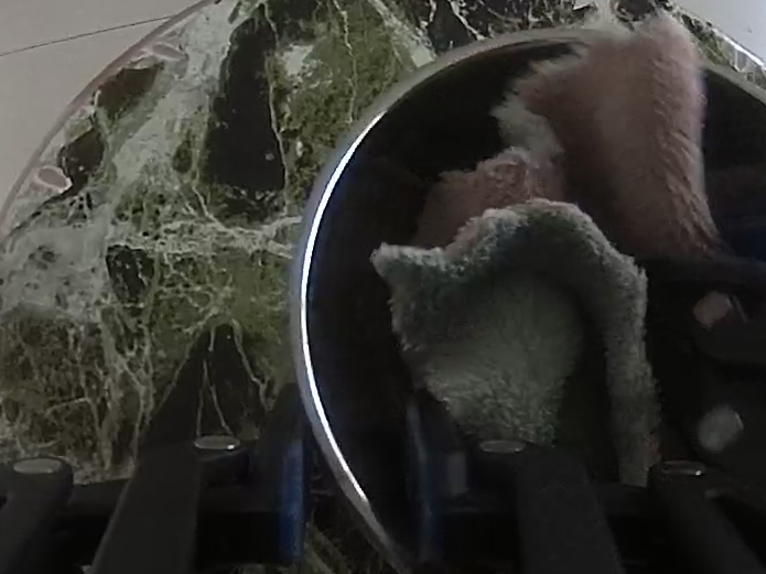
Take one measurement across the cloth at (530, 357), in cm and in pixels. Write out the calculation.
Actual span ≈ 4.2 cm
Opposite edges: (428, 391), (644, 321)
Span in the image = √((644 - 428)² + (391 - 321)²) = 227 px
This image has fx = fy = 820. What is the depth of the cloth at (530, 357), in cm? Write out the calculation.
Depth = focal length × actual span / span in the image = 820 × 4.2 / 227 = 15.2 cm
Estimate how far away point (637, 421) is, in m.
0.14
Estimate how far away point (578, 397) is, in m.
0.15
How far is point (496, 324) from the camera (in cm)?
14.9
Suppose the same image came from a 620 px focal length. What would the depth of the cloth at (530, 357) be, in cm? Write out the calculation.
Depth = focal length × actual span / span in the image = 620 × 4.2 / 227 = 11.5 cm
